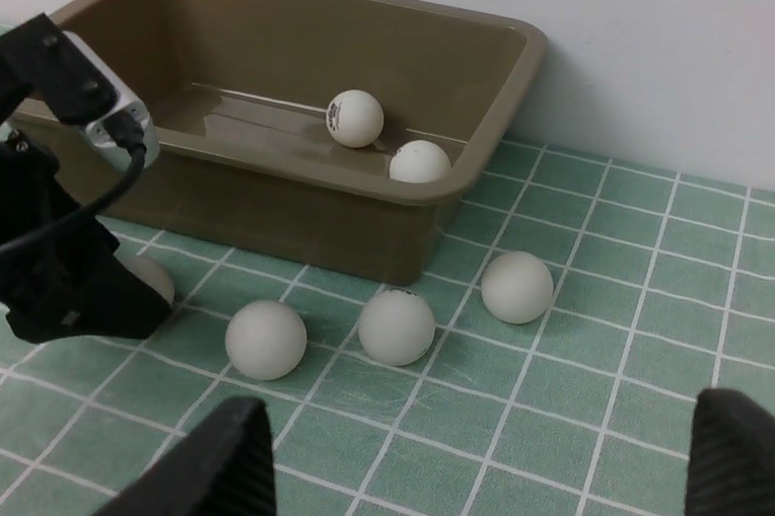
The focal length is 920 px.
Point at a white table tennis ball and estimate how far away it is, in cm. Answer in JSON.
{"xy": [265, 330], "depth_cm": 45.3}
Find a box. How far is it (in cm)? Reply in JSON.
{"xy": [237, 45], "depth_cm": 68.3}
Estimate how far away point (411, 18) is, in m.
0.635
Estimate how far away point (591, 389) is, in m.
0.480
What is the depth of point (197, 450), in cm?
9.9
